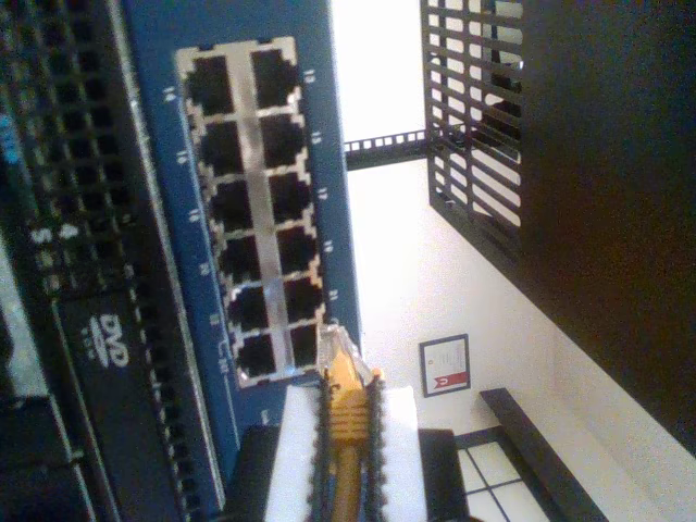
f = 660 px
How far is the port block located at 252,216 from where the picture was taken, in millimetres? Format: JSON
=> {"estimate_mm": 157}
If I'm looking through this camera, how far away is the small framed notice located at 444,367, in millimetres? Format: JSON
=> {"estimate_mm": 4028}
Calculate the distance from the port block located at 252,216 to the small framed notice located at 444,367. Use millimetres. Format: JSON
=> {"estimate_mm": 3969}
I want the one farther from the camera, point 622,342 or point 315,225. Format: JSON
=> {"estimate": "point 622,342"}
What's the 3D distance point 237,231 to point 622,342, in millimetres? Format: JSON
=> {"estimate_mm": 238}
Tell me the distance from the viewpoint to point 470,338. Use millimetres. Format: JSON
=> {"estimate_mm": 3961}
